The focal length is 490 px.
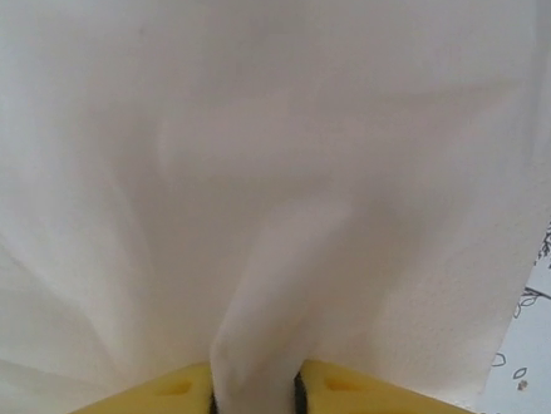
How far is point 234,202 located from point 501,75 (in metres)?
0.060

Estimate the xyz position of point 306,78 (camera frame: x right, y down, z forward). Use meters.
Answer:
(0.006, -0.026, 0.100)

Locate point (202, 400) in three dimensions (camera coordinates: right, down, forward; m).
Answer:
(-0.010, 0.028, 0.070)

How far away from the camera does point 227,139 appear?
98mm

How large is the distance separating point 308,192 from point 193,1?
45 millimetres

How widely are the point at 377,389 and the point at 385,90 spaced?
0.058 meters

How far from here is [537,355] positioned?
14.1 cm

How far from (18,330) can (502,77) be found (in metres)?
0.118

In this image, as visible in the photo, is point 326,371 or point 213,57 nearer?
point 326,371

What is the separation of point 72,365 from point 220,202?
5.1 cm

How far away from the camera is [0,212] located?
0.348 feet

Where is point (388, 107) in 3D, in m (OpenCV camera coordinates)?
(0.023, -0.020, 0.101)

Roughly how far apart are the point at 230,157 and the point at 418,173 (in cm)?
3.8

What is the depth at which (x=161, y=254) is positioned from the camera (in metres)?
0.101

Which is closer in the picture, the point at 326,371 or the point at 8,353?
the point at 326,371

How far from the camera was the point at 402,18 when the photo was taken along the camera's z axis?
0.101m

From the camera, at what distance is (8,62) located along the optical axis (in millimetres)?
101

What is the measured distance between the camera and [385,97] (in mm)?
101

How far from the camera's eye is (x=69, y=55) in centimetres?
10.1

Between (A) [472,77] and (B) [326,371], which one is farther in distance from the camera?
(A) [472,77]

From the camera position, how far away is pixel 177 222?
0.100m
